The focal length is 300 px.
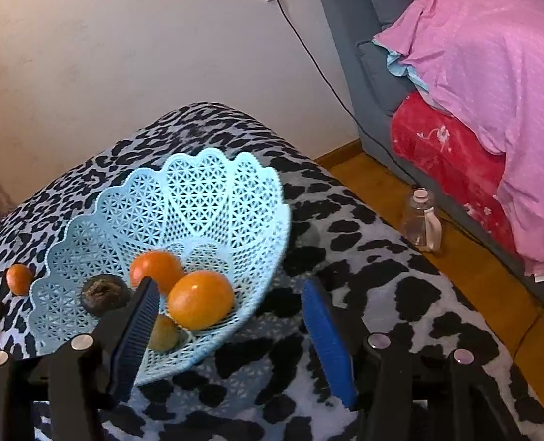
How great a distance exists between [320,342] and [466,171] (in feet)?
3.157

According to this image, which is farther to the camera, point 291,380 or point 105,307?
point 105,307

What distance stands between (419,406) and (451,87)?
3.282 feet

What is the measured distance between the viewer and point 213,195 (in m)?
0.264

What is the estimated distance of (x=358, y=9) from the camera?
1.023 metres

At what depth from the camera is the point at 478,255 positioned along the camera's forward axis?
888 mm

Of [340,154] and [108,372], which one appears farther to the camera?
[340,154]

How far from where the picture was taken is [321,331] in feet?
0.320

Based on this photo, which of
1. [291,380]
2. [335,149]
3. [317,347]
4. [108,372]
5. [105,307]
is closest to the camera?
[108,372]

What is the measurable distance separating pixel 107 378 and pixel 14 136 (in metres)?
1.432

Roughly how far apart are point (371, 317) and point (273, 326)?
0.201ft

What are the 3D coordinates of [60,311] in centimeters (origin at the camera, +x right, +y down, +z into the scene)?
(-16.5, 7.6, 19.1)

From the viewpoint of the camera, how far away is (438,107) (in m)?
0.902

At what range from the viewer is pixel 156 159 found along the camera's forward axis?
41.0 centimetres

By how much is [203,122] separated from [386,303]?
40.4cm

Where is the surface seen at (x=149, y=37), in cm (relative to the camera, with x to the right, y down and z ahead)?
(-45.4, -71.7, 95.2)

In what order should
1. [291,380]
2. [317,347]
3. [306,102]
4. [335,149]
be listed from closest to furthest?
[317,347], [291,380], [306,102], [335,149]

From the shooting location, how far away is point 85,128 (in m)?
1.045

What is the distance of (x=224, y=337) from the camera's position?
133 mm

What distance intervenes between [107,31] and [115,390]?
1.266 m

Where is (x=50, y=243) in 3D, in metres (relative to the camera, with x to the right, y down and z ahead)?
(-0.296, 0.035, 0.329)

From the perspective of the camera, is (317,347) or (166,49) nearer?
(317,347)

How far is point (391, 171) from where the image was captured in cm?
132.4
